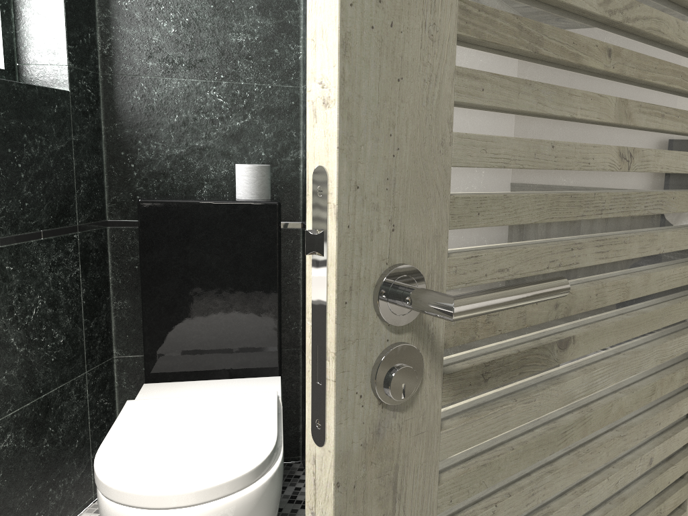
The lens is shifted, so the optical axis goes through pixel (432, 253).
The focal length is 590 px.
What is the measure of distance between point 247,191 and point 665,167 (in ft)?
5.47

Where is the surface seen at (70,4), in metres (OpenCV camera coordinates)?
(-1.24, -0.85, 2.01)

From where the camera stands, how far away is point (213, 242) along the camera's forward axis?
7.07 ft

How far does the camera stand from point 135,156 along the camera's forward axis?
226 centimetres

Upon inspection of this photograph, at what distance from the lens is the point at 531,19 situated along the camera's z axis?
66 centimetres

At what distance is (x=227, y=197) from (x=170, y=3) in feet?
2.45

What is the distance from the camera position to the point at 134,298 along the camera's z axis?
7.69ft

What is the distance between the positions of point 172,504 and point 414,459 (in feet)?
3.53

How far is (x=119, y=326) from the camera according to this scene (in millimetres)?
2348

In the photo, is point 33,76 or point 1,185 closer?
point 1,185

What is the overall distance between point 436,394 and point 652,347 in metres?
0.51

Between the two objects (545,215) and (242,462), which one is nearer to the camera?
(545,215)

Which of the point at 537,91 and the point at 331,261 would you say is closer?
the point at 331,261

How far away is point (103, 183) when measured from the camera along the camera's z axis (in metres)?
2.24

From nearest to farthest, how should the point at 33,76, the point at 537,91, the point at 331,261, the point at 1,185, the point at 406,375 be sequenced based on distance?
1. the point at 331,261
2. the point at 406,375
3. the point at 537,91
4. the point at 1,185
5. the point at 33,76

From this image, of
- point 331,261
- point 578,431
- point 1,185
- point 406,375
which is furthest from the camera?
point 1,185

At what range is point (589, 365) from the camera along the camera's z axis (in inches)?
35.0

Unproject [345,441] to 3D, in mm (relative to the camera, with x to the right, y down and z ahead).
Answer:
(-83, 180, 563)

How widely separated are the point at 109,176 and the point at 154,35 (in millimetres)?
560

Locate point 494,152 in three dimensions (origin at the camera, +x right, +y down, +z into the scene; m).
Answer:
(0.07, -0.11, 0.65)

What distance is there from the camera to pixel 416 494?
641mm

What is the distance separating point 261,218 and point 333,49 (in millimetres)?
1768

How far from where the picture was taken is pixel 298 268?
98.0 inches
